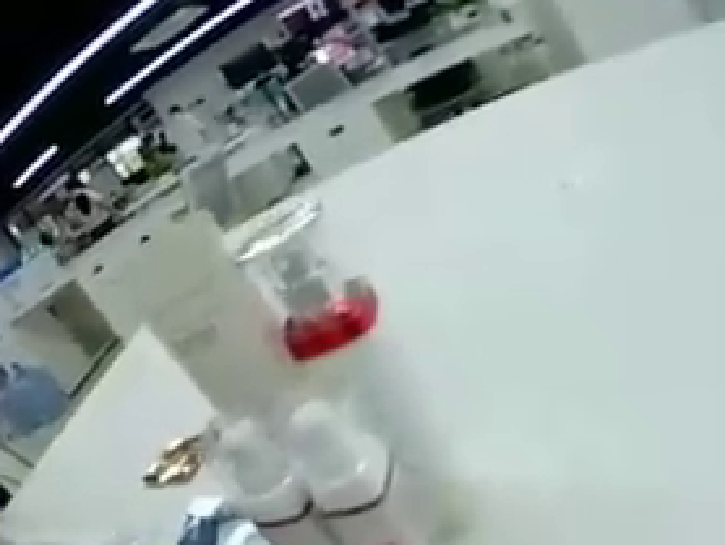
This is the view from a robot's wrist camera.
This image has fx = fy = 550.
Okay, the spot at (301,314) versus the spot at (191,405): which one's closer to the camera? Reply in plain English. Looking at the spot at (301,314) and the spot at (191,405), what sits nearer the lens is the spot at (301,314).
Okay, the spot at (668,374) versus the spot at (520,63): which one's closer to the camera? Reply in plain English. Looking at the spot at (668,374) and the spot at (520,63), what sits nearer the lens is the spot at (668,374).
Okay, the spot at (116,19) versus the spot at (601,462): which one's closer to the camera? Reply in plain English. Looking at the spot at (116,19) and the spot at (601,462), what sits nearer the lens is the spot at (601,462).
